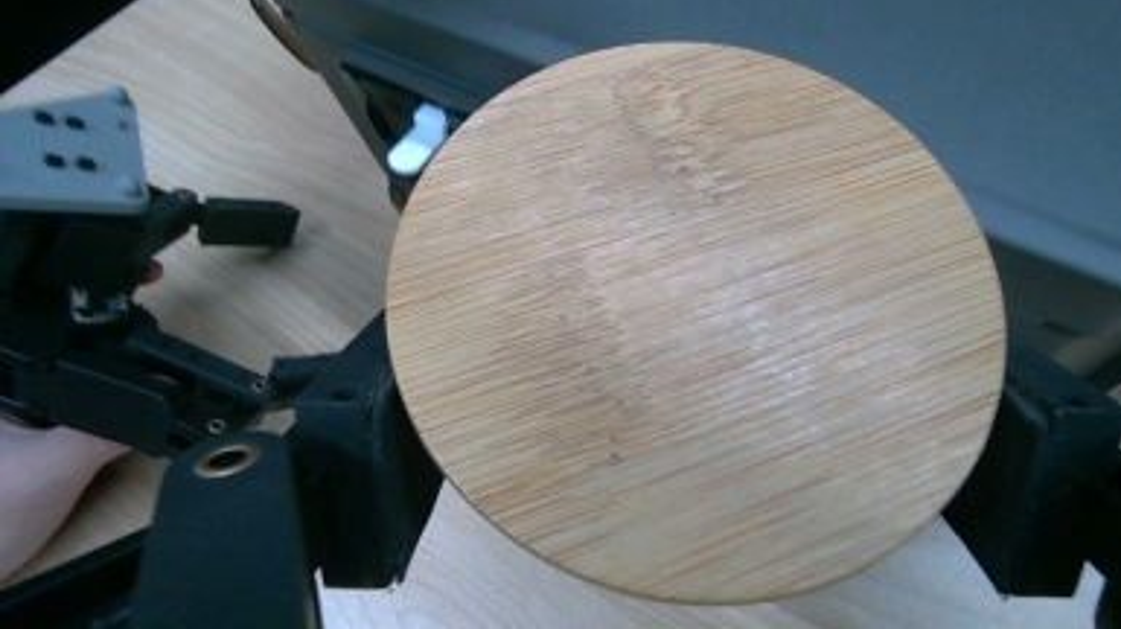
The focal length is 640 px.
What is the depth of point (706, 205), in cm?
6.4
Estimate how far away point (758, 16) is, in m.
0.190
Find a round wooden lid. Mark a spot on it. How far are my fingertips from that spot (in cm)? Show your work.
Where the fingertips would meet: pixel (667, 317), depth ≈ 11.2 cm
Round wooden lid: pixel (697, 321), depth ≈ 5.9 cm
Ahead = object depth - fingertip depth = 5.9 - 11.2 = -5.3 cm
Right of the fingertips ≈ -0.1 cm
Down from the fingertips ≈ -0.3 cm
Straight-line distance = √(ahead² + right² + down²) = √((-5.3)² + (-0.1)² + (-0.3)²) = 5.3 cm
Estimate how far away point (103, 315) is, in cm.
20.8
